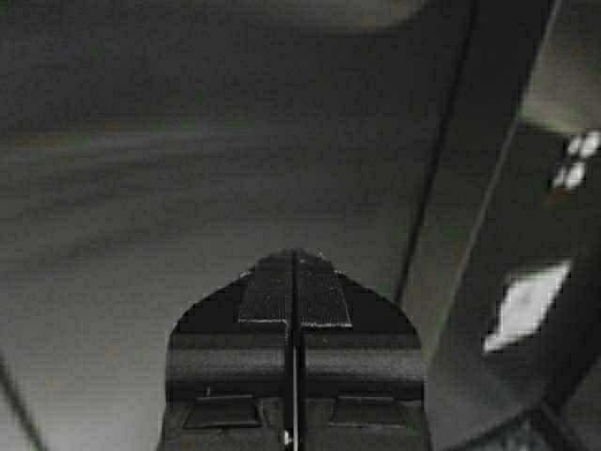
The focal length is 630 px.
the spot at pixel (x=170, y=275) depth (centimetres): 49
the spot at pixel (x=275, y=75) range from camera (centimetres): 40
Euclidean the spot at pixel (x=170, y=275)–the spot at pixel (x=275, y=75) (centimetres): 18
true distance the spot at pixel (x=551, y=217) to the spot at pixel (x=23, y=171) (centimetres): 45
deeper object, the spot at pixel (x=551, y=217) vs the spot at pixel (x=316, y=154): spot at pixel (x=551, y=217)
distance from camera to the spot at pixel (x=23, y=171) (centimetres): 36
